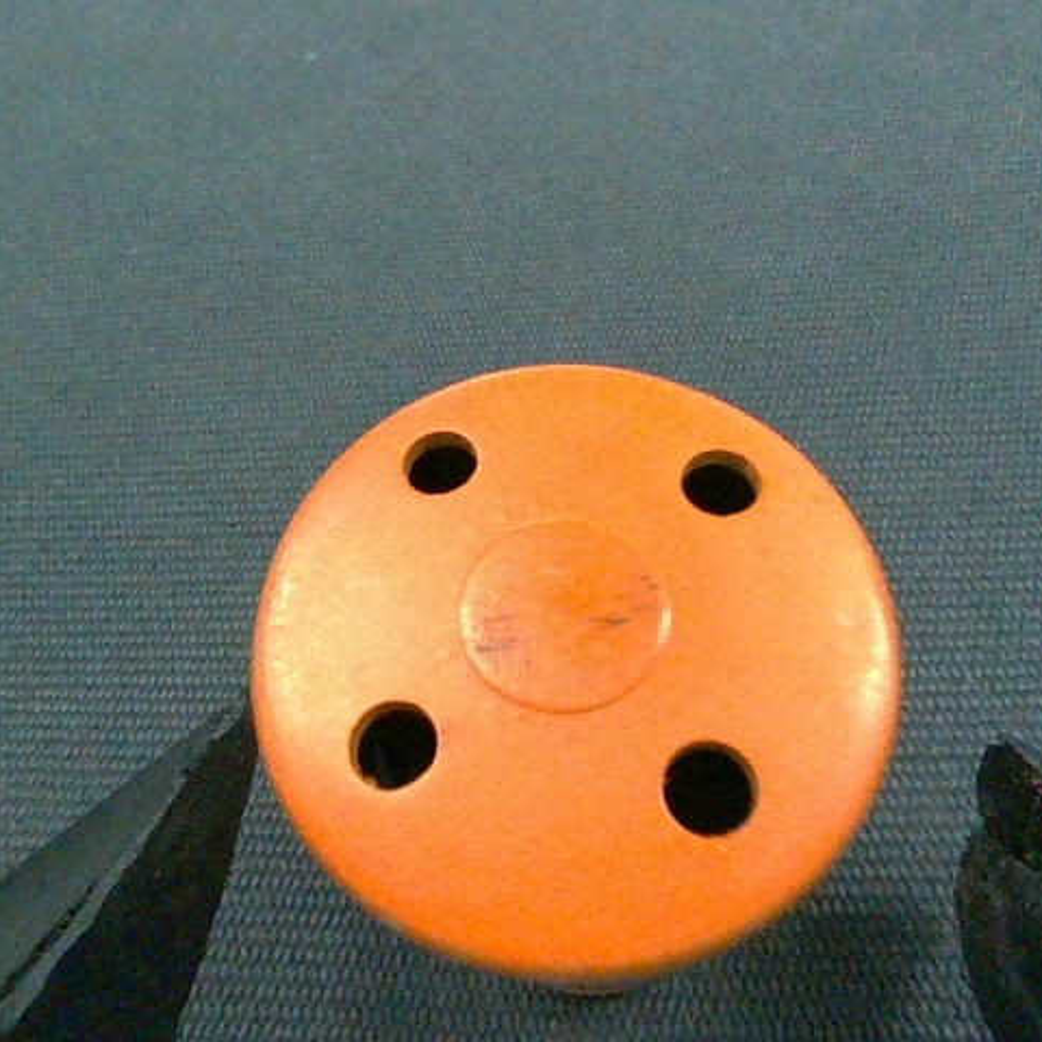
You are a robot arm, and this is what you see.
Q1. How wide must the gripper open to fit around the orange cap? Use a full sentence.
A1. In reality, the orange cap is 53 mm wide.

